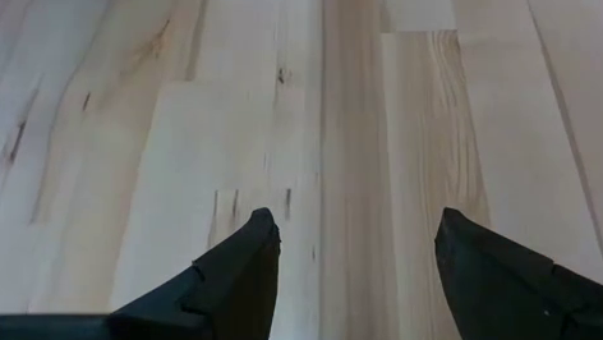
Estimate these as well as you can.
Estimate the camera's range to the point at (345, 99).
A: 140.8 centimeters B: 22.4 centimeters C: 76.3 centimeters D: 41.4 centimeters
B
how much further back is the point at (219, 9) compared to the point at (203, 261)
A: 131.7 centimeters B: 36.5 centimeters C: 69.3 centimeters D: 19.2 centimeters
D
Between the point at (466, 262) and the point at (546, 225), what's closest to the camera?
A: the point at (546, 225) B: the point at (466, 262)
B
